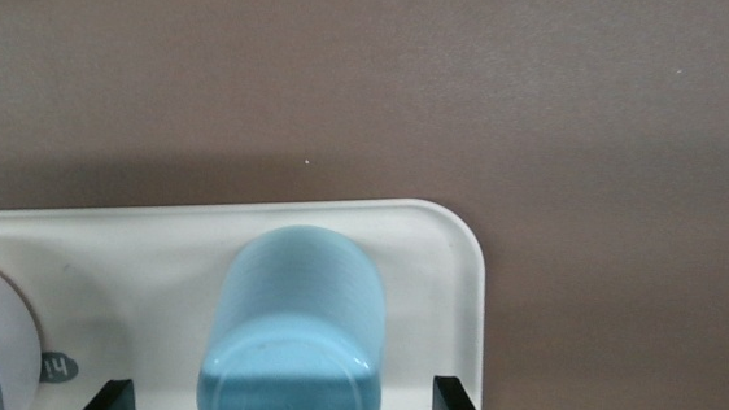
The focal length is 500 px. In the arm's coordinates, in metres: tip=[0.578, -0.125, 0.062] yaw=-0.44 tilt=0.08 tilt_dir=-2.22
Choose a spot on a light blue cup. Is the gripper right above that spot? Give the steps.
Light blue cup: at (289, 380)
Where the gripper would land: (286, 387)
Gap right in the picture ≈ 0.003 m
Gap up in the picture ≈ 0.012 m
Picture right, in the arm's axes = (cos(yaw), sin(yaw)) = (cos(-0.44), sin(-0.44)) = (0.905, -0.426)
Picture up, in the arm's axes = (-sin(yaw), cos(yaw)) = (0.426, 0.905)
Move = gap right · picture right + gap up · picture up = 0.003 · (0.905, -0.426) + 0.012 · (0.426, 0.905) = (0.008, 0.010) m
New position = tip + move = (0.578, -0.125) + (0.008, 0.010) = (0.586, -0.115) m
Length of the move = √(0.008² + 0.010²) = 0.013 m
Lined up (within 0.02 m)? 0.013 < 0.02, so yes
